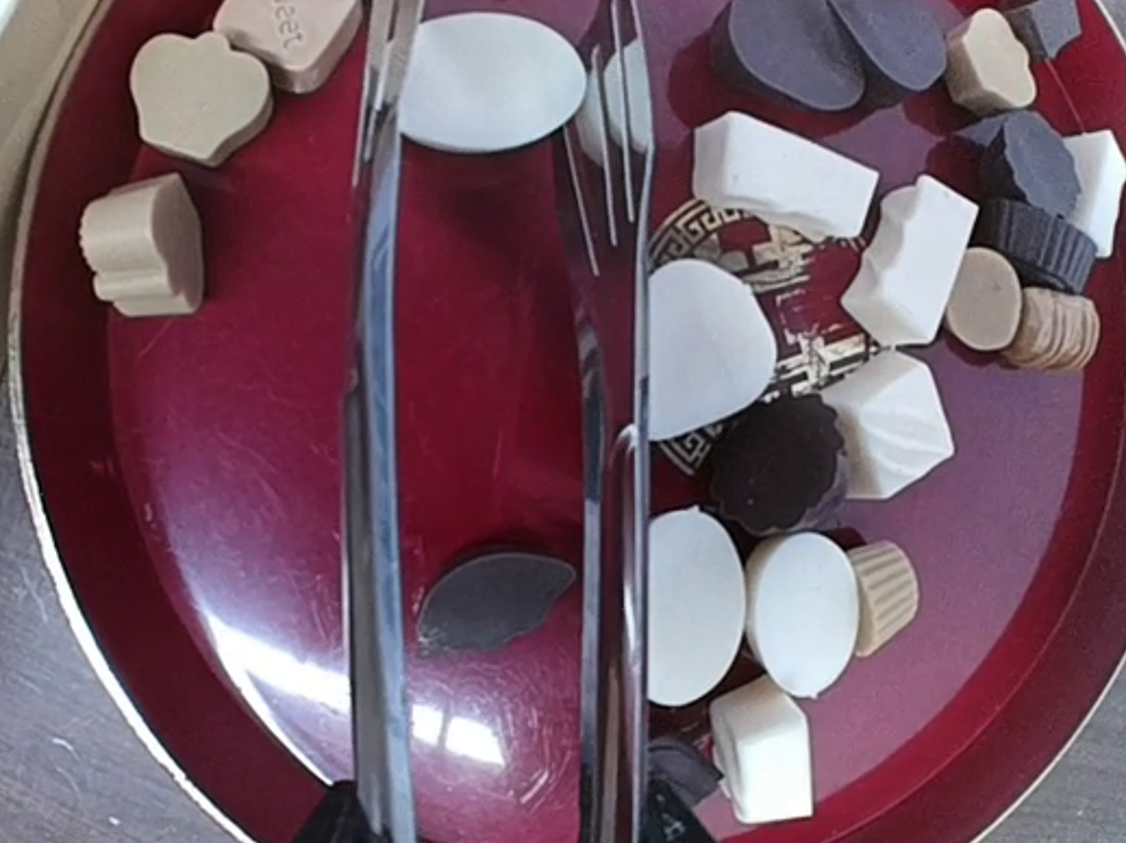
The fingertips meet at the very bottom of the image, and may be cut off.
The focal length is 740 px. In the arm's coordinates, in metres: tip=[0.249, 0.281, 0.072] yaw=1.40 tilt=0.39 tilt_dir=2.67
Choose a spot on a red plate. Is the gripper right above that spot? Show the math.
Red plate: pixel (181, 435)
Spot straight below the gripper: (467, 663)
Error right in the picture: about -0.056 m
Error up in the picture: about 0.050 m
Picture right, in the arm's axes = (cos(yaw), sin(yaw)) = (cos(1.40), sin(1.40)) = (0.170, 0.985)
Picture up, in the arm's axes = (-sin(yaw), cos(yaw)) = (-0.985, 0.170)
Move = error right * picture right + error up * picture up = -0.056 * (0.170, 0.985) + 0.050 * (-0.985, 0.170) = (-0.059, -0.047) m
Goal = tip + move = (0.249, 0.281) + (-0.059, -0.047) = (0.190, 0.234) m
Distance to move = sqrt((-0.059)^2 + (-0.047)^2) = 0.075 m
Lined up (within 0.02 m)? 0.075 >= 0.02, so no
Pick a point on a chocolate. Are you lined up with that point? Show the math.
Chocolate: pixel (779, 44)
Spot straight below the gripper: (467, 663)
Error right in the picture: about 0.064 m
Error up in the picture: about 0.128 m
Picture right, in the arm's axes = (cos(yaw), sin(yaw)) = (cos(1.40), sin(1.40)) = (0.170, 0.985)
Picture up, in the arm's axes = (-sin(yaw), cos(yaw)) = (-0.985, 0.170)
Move = error right * picture right + error up * picture up = 0.064 * (0.170, 0.985) + 0.128 * (-0.985, 0.170) = (-0.115, 0.085) m
Goal = tip + move = (0.249, 0.281) + (-0.115, 0.085) = (0.134, 0.366) m
Distance to move = sqrt((-0.115)^2 + 0.085^2) = 0.143 m
Lined up (within 0.02 m)? 0.143 >= 0.02, so no
